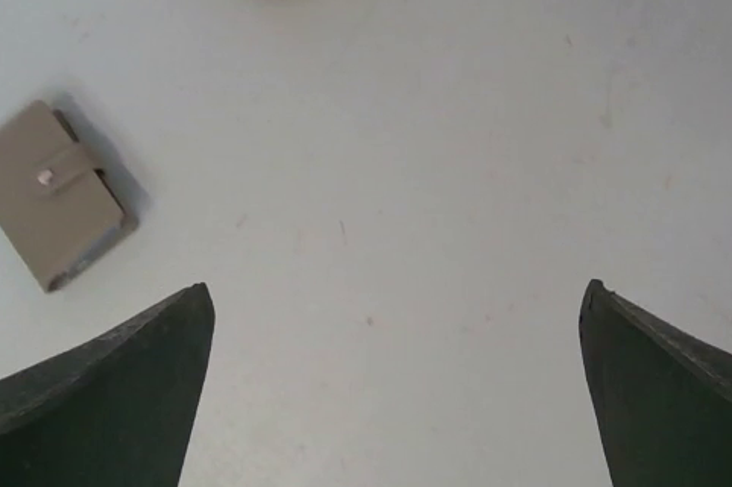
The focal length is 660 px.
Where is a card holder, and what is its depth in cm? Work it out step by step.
Position in the image: (34, 175)
Edge pixels: (2, 126), (95, 259)
Size in pixels = sqrt((95 - 2)^2 + (259 - 126)^2) = 162 px
Physical size: about 10.9 cm
Distance = focal length * physical size / size in pixels = 660 * 10.9 / 162 = 44.4 cm
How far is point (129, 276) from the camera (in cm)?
42.6
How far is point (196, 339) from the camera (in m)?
0.137
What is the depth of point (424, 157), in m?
0.409
